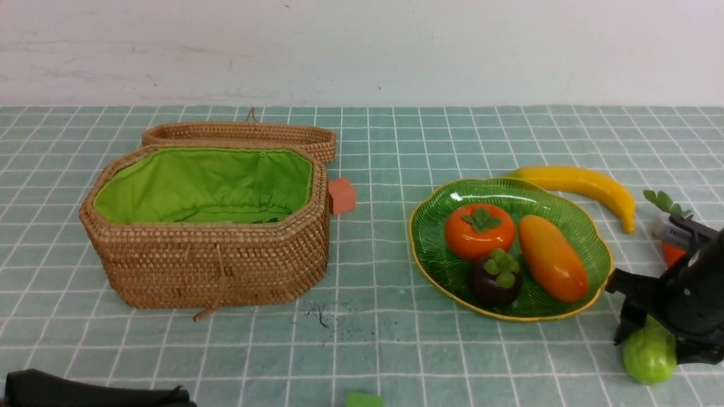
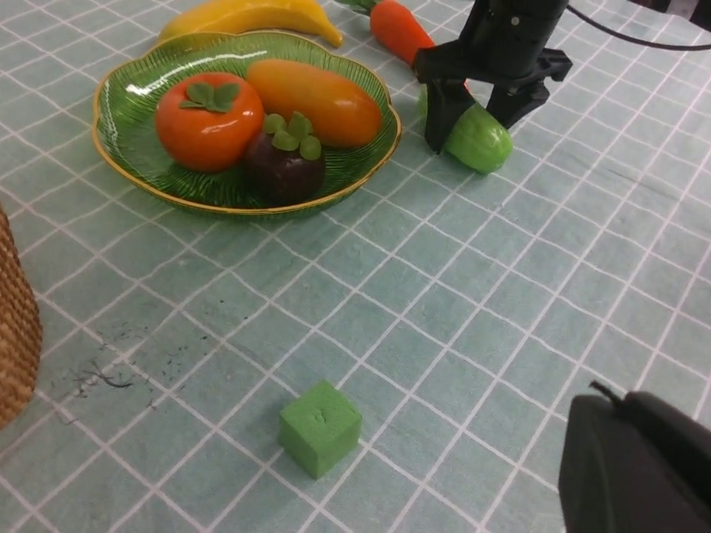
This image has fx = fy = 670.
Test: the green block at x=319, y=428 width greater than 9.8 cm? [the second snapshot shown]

no

